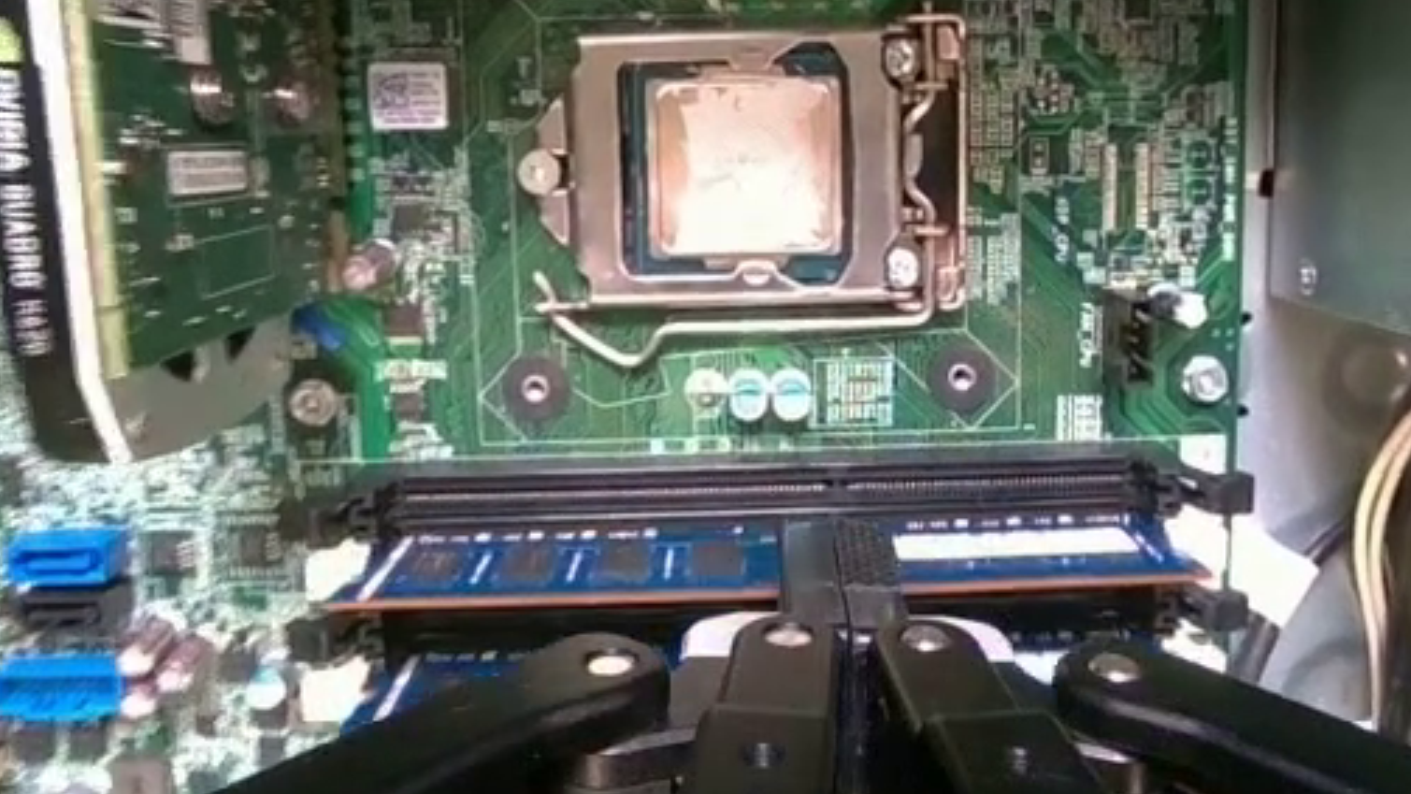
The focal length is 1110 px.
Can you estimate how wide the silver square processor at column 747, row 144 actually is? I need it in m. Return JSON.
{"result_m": 0.032}
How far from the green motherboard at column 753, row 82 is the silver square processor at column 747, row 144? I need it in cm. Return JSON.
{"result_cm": 1.0}
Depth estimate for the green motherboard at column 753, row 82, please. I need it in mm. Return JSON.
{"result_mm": 186}
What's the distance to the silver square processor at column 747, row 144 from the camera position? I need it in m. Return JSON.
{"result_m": 0.187}
